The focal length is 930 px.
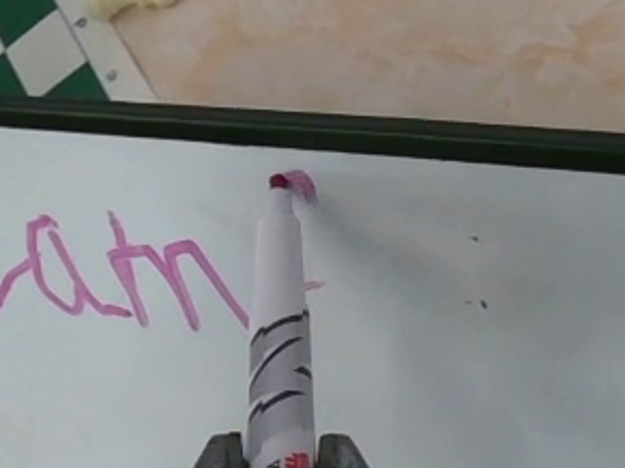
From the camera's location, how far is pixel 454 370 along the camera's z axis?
0.188 meters

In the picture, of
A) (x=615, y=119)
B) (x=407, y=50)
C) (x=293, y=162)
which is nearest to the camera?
(x=293, y=162)

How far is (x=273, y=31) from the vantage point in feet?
1.479

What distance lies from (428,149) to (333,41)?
0.946 feet

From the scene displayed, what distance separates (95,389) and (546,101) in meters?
0.244

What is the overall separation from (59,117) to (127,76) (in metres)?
0.294

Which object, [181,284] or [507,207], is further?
[181,284]

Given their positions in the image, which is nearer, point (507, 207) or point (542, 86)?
point (507, 207)

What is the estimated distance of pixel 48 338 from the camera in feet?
0.758

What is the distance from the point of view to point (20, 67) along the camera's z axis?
495 millimetres

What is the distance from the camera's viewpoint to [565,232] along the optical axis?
160mm

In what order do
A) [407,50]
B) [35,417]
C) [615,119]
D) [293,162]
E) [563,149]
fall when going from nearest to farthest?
[563,149] → [293,162] → [35,417] → [615,119] → [407,50]

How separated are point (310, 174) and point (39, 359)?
10.6 centimetres

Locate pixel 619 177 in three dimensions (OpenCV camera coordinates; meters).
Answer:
(0.049, -0.009, 0.150)

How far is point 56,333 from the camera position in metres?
0.229

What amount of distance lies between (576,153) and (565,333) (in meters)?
0.039

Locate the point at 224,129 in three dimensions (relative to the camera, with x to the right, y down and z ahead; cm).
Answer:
(-1.6, -1.9, 17.3)

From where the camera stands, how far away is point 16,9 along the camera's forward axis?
50.3 centimetres

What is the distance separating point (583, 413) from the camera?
18.3cm

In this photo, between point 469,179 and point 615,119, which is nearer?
point 469,179

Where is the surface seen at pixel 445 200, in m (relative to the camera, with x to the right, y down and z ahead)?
(0.023, -0.006, 0.165)

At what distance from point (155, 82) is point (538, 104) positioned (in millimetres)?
186

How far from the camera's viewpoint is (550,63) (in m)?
0.403
